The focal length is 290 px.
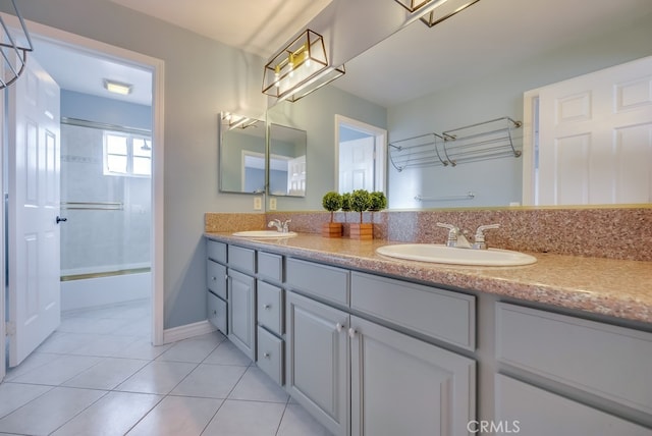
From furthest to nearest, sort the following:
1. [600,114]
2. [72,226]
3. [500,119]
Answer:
1. [72,226]
2. [500,119]
3. [600,114]

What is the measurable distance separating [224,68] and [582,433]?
2.72m

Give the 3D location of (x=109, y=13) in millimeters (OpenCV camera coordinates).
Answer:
(-1386, -1308, 1831)

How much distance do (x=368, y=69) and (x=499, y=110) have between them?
827mm

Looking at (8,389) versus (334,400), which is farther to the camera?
(8,389)

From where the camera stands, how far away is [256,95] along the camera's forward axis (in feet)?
8.09

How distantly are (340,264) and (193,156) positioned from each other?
170 centimetres

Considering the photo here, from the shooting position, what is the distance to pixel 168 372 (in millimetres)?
1678

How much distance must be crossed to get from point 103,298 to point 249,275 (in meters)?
2.33

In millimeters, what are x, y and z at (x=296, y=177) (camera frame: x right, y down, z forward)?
(-232, -321, 2281)

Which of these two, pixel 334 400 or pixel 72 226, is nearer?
pixel 334 400

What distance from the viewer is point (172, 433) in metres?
1.20

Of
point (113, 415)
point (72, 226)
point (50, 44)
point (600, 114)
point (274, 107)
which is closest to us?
point (600, 114)

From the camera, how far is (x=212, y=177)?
2271 mm

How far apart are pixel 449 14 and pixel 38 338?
3.09 m

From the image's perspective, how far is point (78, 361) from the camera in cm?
180

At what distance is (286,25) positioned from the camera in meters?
2.04

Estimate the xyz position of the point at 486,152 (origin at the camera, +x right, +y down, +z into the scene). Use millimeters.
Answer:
(643, -263, 1146)

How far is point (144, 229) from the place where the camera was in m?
3.45

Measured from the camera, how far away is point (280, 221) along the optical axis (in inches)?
92.6

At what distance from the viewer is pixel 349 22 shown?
1683mm

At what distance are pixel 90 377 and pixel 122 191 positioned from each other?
2345mm

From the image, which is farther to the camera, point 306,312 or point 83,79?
point 83,79
